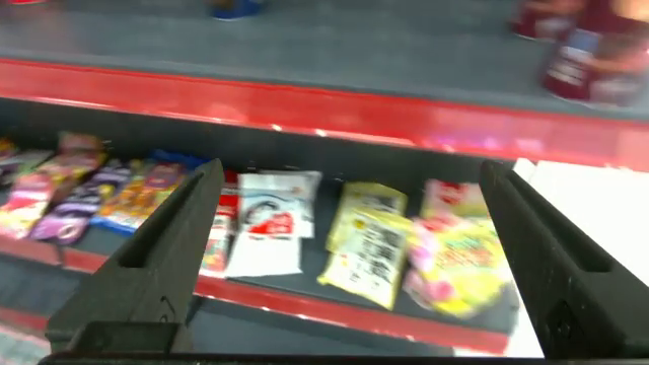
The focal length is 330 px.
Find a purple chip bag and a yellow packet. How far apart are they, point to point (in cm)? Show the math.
Purple chip bag: at (62, 226), depth ≈ 69.7 cm
Yellow packet: at (363, 269), depth ≈ 60.6 cm
Gap in the image plane ≈ 63.0 cm
Depth gap = 69.7 - 60.6 = 9.1 cm
Distance = √(gap in the image plane² + depth gap²) = √(63.0² + 9.1²) = 63.7 cm
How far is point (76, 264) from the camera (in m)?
0.682
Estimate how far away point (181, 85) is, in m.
0.293
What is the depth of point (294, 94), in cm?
27.6
